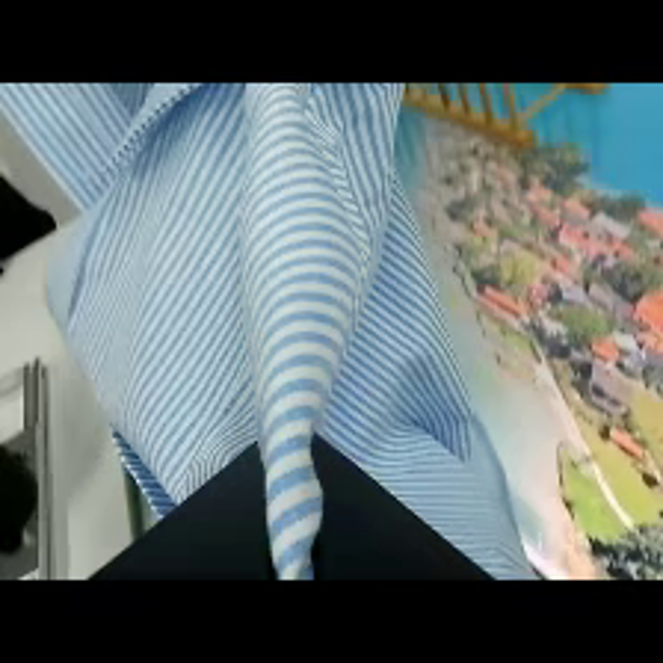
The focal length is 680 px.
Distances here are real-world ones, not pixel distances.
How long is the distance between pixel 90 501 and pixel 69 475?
0.055 meters

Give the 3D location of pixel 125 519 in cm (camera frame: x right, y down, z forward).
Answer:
(-14.7, 13.7, 61.4)

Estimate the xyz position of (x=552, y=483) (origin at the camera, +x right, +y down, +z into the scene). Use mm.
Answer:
(178, 78, 457)

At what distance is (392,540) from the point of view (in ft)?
0.353

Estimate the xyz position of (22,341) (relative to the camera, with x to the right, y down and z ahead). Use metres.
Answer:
(-0.354, -0.035, 0.903)

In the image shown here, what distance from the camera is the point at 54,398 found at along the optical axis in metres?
0.795

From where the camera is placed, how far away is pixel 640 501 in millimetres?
424

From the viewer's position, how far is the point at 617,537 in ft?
1.361

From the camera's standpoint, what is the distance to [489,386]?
1.749 ft

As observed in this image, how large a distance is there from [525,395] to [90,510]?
0.405 metres

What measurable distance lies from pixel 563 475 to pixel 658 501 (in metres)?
0.058

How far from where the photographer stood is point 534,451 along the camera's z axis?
1.574ft

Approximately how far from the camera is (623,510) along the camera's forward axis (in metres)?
0.424

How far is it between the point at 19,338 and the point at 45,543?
382mm

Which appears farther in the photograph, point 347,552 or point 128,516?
point 128,516

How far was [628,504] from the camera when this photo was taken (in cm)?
42.6

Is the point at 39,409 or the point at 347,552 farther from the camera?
the point at 39,409

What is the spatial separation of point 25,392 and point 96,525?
0.257m

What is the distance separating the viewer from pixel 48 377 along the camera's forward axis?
32.59 inches

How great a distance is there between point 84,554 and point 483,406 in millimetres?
370
